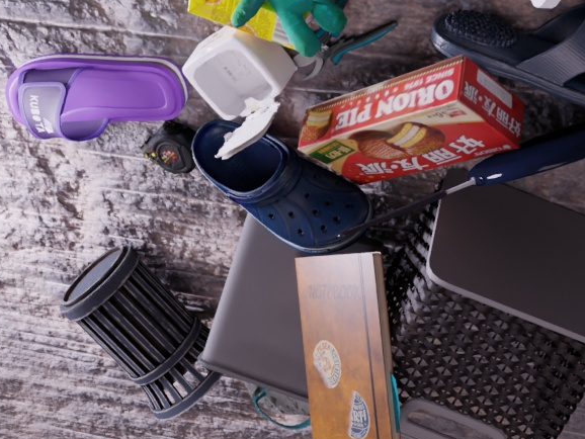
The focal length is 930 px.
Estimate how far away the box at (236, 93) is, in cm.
109.1
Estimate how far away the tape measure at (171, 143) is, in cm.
123.1
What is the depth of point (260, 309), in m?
1.183
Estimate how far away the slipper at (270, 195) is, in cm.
114.3
